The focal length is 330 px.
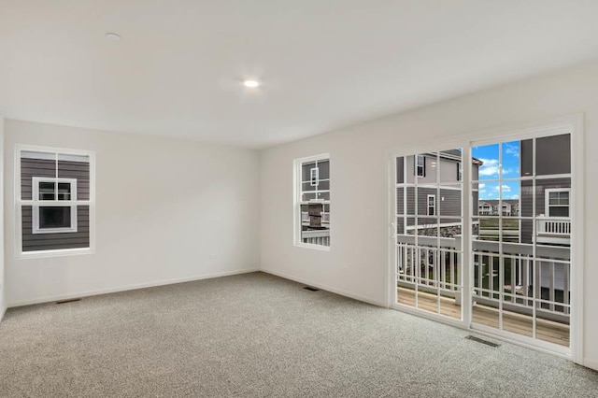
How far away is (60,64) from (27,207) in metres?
3.19

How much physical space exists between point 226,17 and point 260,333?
3.01m

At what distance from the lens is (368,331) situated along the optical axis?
368 centimetres

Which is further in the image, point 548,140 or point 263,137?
point 263,137

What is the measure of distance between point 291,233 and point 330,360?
11.1 feet

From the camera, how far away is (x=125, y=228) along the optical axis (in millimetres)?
5457

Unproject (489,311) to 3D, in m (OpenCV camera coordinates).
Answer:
(2.14, 1.27, 3.77)

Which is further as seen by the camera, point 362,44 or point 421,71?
point 421,71

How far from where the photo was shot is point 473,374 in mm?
2752

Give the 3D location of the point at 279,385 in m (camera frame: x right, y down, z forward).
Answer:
(-0.15, 1.44, 2.59)

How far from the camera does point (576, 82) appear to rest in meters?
2.92

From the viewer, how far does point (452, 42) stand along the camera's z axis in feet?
8.11

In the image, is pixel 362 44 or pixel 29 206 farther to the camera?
pixel 29 206

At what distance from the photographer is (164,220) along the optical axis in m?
5.85

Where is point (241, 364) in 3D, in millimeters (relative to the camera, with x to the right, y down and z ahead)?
(-501, 1446, 2920)

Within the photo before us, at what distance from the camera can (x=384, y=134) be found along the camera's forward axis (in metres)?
4.55

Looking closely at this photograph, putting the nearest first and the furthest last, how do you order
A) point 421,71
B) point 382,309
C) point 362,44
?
point 362,44, point 421,71, point 382,309

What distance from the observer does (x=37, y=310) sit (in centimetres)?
443

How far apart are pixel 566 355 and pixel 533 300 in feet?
1.70

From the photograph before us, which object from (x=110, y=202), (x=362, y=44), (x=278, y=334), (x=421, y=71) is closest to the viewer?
(x=362, y=44)

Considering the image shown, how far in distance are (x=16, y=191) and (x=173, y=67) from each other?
3489mm

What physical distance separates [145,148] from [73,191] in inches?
49.6

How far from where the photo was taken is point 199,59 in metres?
2.75
